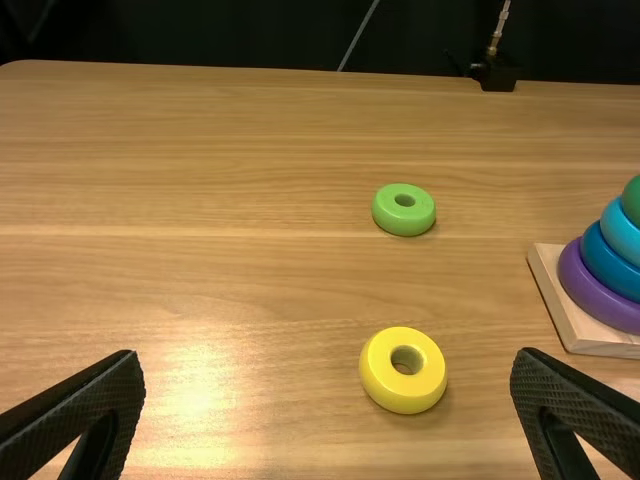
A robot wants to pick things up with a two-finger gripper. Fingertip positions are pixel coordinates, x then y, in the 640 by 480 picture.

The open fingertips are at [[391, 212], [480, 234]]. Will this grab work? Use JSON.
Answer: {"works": false, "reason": "finger_hits_object"}

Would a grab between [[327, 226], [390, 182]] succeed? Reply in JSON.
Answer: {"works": false, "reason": "slips"}

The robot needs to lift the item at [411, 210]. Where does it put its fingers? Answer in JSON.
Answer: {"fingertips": [[359, 205], [446, 225]]}

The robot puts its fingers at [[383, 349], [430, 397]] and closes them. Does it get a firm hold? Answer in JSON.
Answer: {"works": false, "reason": "too_narrow"}

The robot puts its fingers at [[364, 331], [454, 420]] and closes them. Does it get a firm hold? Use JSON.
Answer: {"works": true}

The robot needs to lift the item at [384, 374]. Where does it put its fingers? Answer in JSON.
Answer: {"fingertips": [[344, 351], [459, 404]]}

